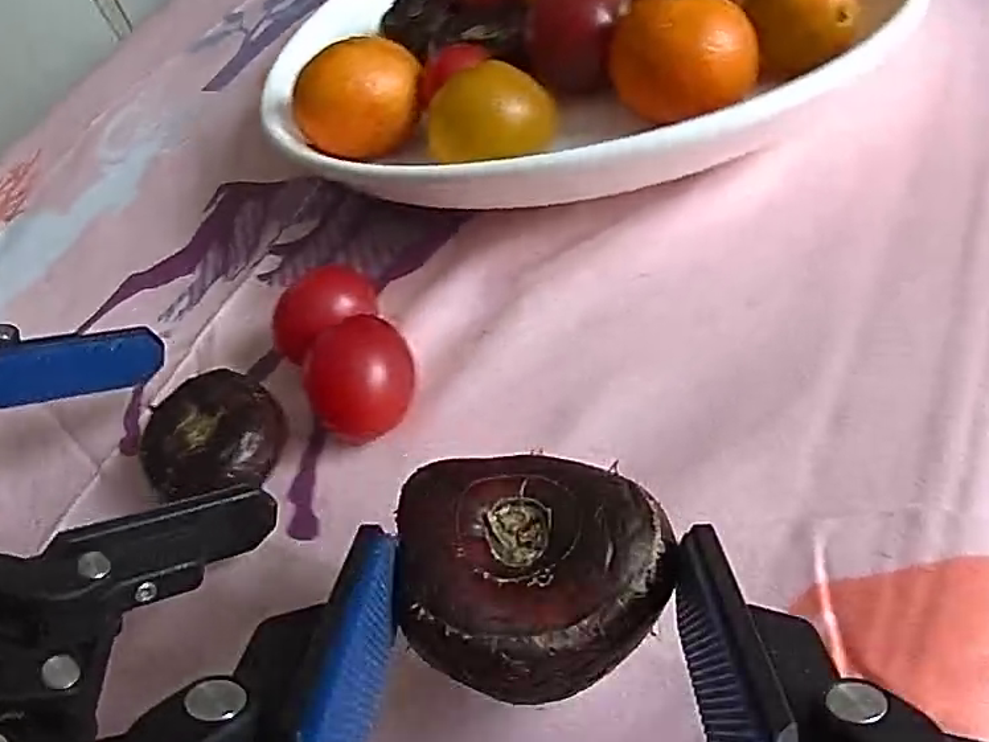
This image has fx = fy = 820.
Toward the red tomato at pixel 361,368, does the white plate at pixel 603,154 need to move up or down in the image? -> down
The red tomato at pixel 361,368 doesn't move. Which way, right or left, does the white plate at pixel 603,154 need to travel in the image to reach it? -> left
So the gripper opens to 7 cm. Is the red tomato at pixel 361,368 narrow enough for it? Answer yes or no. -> yes
